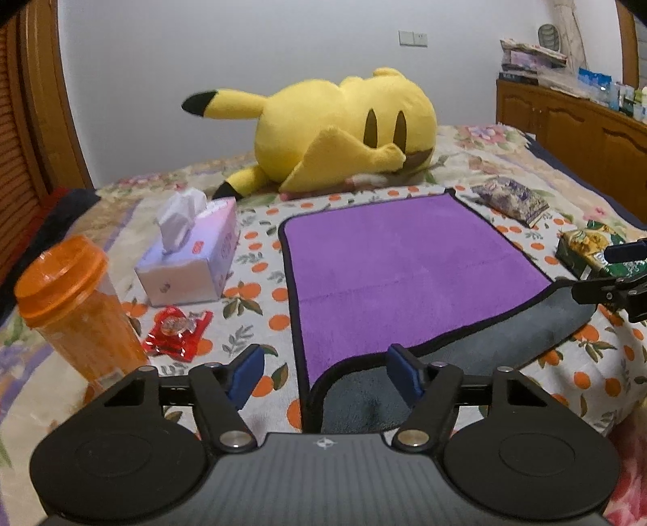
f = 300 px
The red crinkled wrapper located at (178,332) lies at a distance from the point at (82,324) of about 11.4 centimeters.
Of the orange-dotted white bedspread located at (259,291) and the translucent orange lidded cup located at (77,308), the one in front from the camera's view is the translucent orange lidded cup.
Of the point at (282,230) and the pink tissue box located at (194,259), the camera is closer to the pink tissue box located at (194,259).
